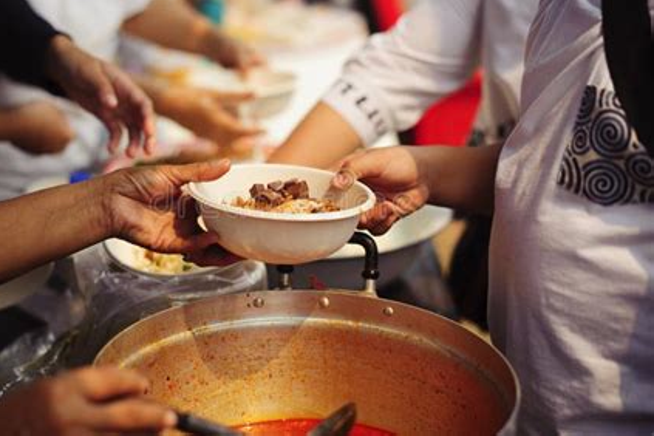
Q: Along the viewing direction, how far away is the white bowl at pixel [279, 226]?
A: Depth: 111.1 cm.
